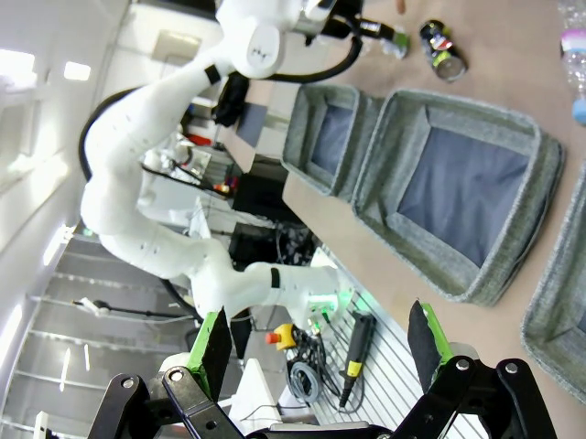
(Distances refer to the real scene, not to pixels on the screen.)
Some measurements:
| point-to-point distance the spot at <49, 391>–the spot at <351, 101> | 3.31 metres |
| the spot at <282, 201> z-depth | 2.06 metres |
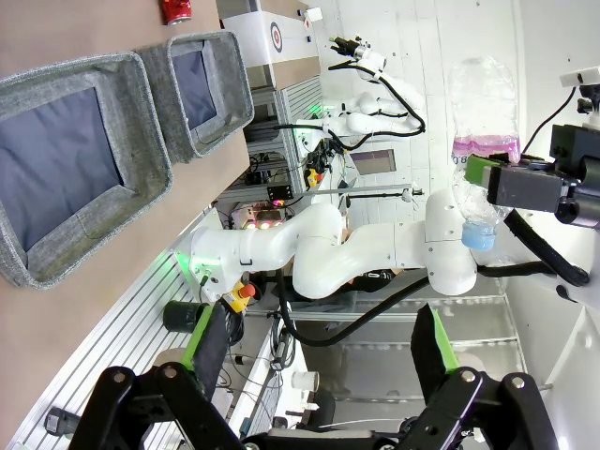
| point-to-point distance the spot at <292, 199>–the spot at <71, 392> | 1.75 metres |
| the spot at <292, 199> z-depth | 2.11 metres |
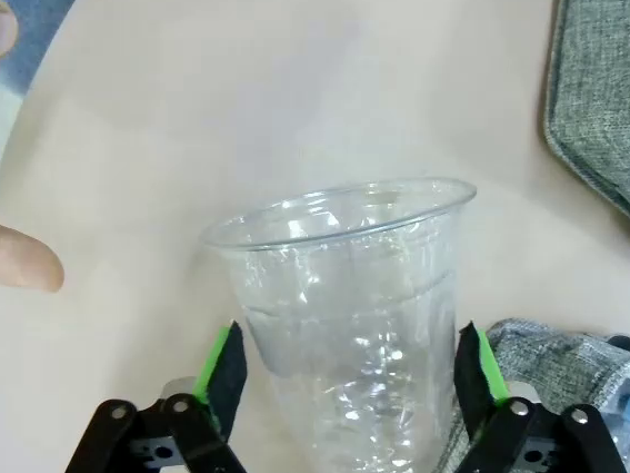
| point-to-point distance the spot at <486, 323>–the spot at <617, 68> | 0.14 metres |
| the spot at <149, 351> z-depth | 0.17 metres |
